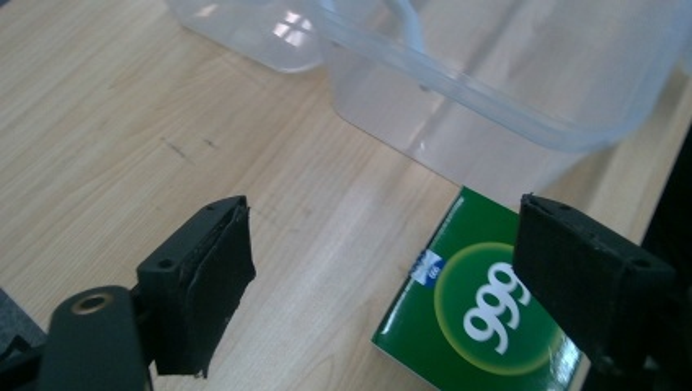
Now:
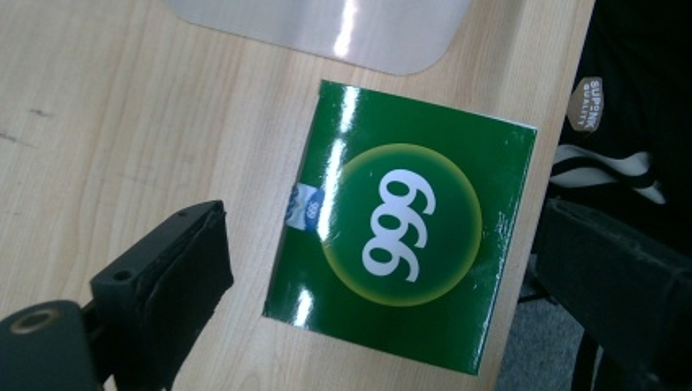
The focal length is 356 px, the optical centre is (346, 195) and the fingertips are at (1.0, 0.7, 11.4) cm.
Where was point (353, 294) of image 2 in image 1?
[449, 347]
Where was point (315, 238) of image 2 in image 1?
[431, 294]
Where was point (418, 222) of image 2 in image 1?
[513, 307]
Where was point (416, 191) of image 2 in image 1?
[516, 283]
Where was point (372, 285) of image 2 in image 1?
[467, 345]
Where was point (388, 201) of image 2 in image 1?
[493, 283]
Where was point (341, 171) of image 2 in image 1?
[462, 251]
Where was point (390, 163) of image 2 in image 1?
[501, 257]
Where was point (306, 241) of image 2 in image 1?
[422, 294]
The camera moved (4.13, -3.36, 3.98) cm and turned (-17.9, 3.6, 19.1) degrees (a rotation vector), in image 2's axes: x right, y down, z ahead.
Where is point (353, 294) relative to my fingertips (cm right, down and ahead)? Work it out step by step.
Same point in image 1: (449, 347)
Lens distortion: small
With the camera's turn undone = (449, 347) rotated by (17.9, -3.6, -19.1) degrees = (443, 194)
Parallax in y = 194 − 294 = -100 px
Pixels from centre = 194 − 195 = -1 px
Depth = (focal length × move down − pixels from centre × move ahead) ÷ parallax = (356 × (-3.36) − (-1) × 3.98) ÷ (-100) = (-1196.16 − (-3.98)) ÷ (-100) = -1192.18 ÷ (-100) = 11.9 cm
Right of the camera = (x − centre x) × depth ÷ focal length = (353 − 346) × 11.9 ÷ 356 = 0.2 cm
Down from the camera = (y − centre y) × depth ÷ focal length = (294 − 195) × 11.9 ÷ 356 = 3.3 cm
Offset = (right, down, depth) − fingertips = (0.2, 3.3, 11.9) − (1.0, 0.7, 11.4) = (-0.8, 2.6, 0.5) cm
Between the fingers? no
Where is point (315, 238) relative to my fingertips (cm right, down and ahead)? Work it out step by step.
Same point in image 1: (431, 294)
Lens distortion: small
With the camera's turn undone = (431, 294) rotated by (17.9, -3.6, -19.1) degrees = (415, 154)
Parallax in x = 415 − 315 = 100 px
Pixels from centre = 415 − 346 = 69 px
Depth = (focal length × move right − pixels from centre × move ahead) ÷ parallax = (356 × 4.13 − 69 × 3.98) ÷ 100 = (1470.28 − 274.62) ÷ 100 = 1195.66 ÷ 100 = 12.0 cm
Right of the camera = (x − centre x) × depth ÷ focal length = (315 − 346) × 12.0 ÷ 356 = -1.0 cm
Down from the camera = (y − centre y) × depth ÷ focal length = (238 − 195) × 12.0 ÷ 356 = 1.4 cm
Offset = (right, down, depth) − fingertips = (-1.0, 1.4, 12.0) − (1.0, 0.7, 11.4) = (-2.0, 0.7, 0.6) cm
Between the fingers? yes
